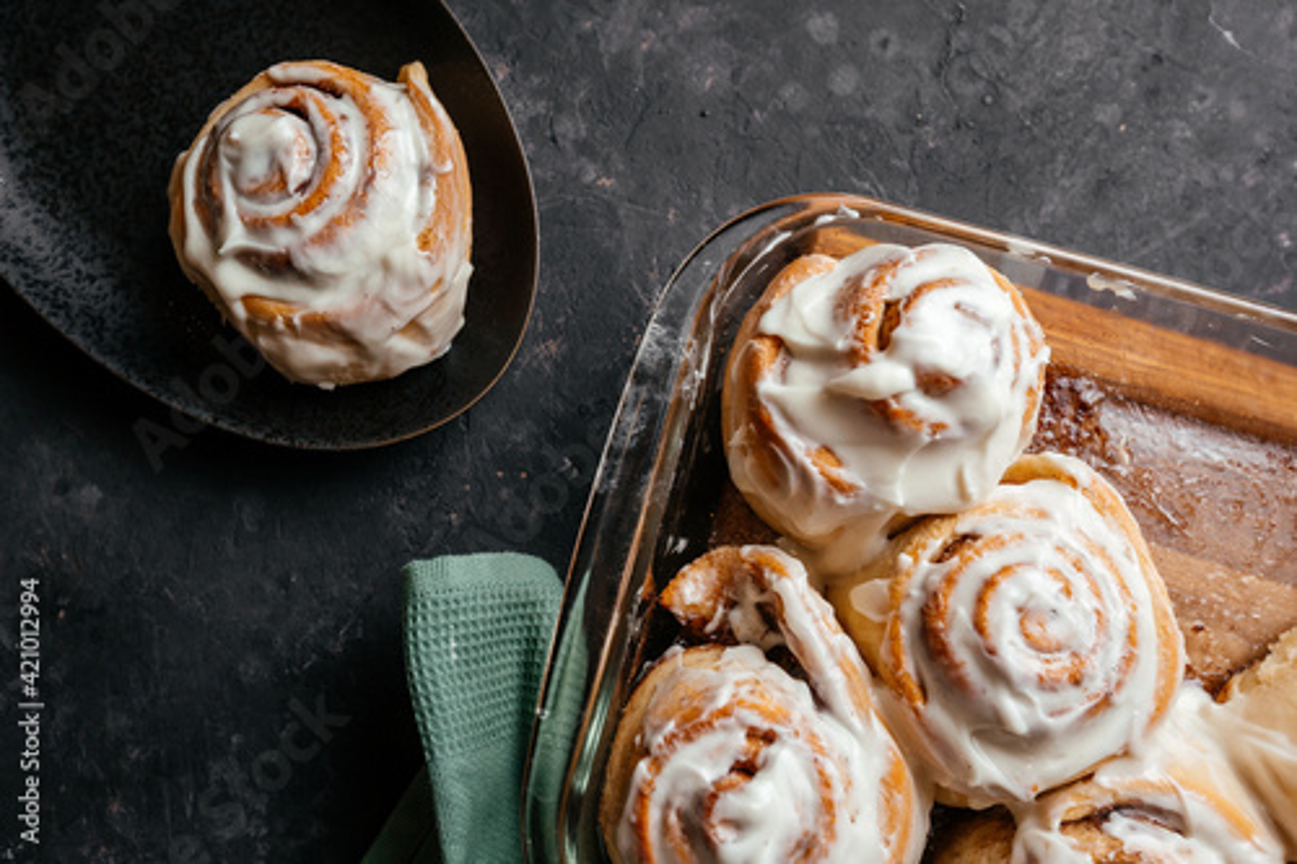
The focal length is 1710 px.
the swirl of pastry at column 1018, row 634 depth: 44.6 centimetres
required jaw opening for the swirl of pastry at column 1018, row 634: 8.8 centimetres
